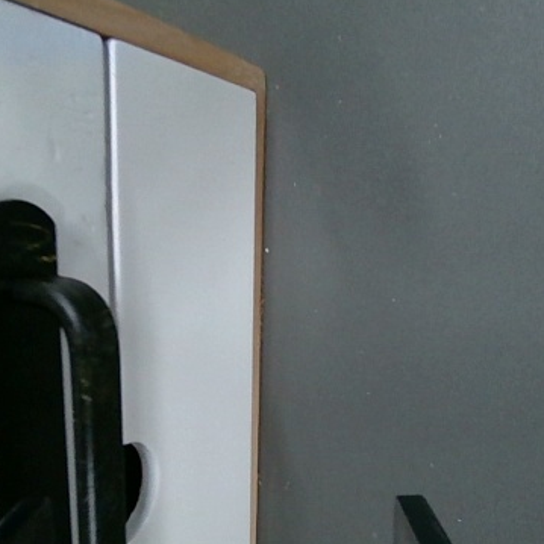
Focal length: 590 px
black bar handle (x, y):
[53, 446]
